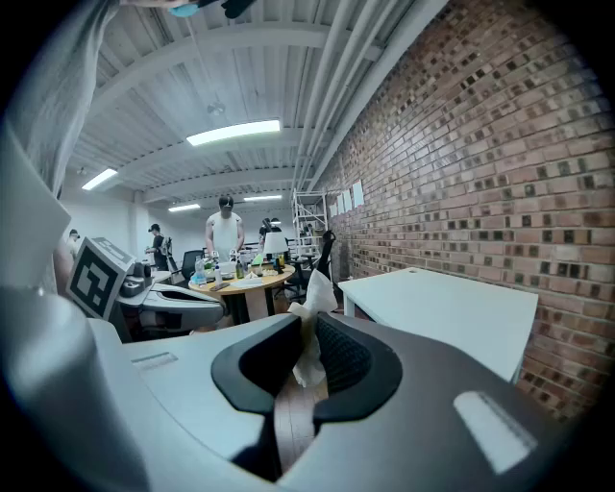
What is the distance between the camera and the crumpled white tissue? -> 10 cm
How far is point (x=266, y=301) located from point (x=357, y=159)? -> 191 cm
Tell me whether point (x=319, y=193) is closer to the camera than point (x=317, y=296). -> no
